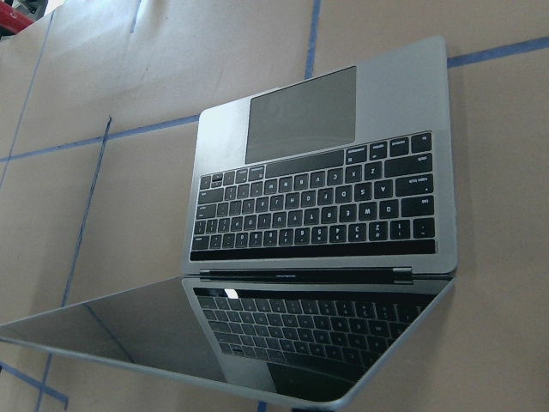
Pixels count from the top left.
Prompt: Tell me the distance from the camera to the spot at (200, 20).
Response: About 0.601 m from the camera.

Prompt: What is the direct line distance between the spot at (175, 201) and the spot at (405, 227)?
Response: Looks like 0.307 m.

Prompt: Tell me: the spot at (455, 170) or the spot at (226, 132), which is nearer the camera?
Response: The spot at (455, 170) is the nearer one.

